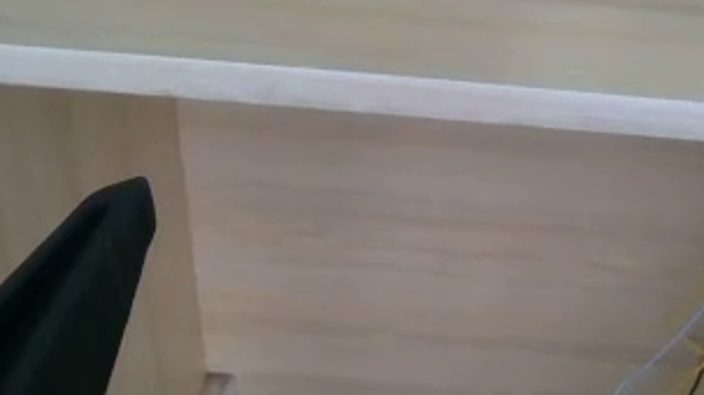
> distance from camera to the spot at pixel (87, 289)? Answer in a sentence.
The picture puts the spot at pixel (87, 289) at a depth of 10.5 centimeters.
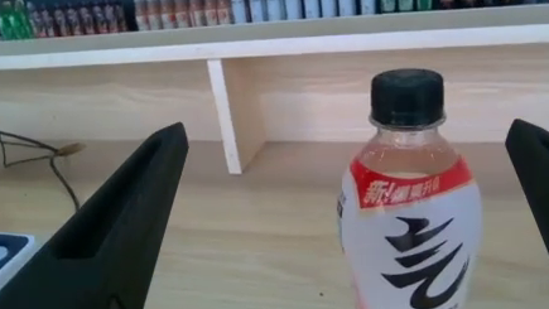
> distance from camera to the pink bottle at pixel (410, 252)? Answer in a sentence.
The picture puts the pink bottle at pixel (410, 252) at a depth of 14.6 centimeters.
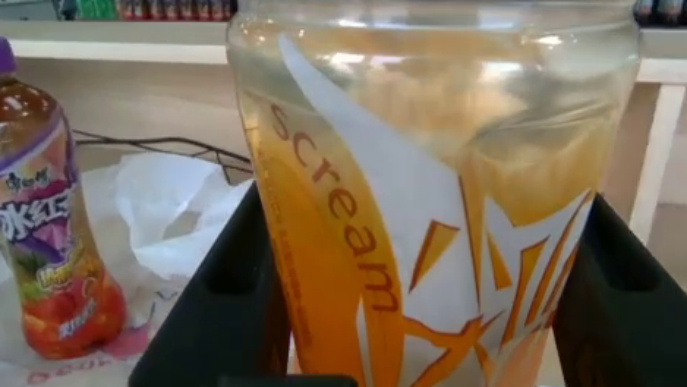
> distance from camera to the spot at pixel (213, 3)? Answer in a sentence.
The picture puts the spot at pixel (213, 3) at a depth of 201.0 centimeters.
